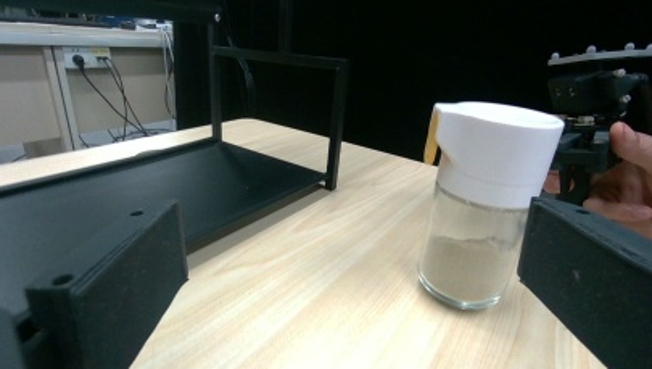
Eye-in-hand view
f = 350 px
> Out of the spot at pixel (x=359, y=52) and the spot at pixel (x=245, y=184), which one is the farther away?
The spot at pixel (x=359, y=52).
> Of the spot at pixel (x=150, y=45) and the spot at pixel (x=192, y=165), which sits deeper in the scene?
The spot at pixel (x=150, y=45) is farther.
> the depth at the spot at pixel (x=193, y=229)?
Maybe 10.2 inches.
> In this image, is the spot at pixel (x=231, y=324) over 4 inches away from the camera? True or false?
true
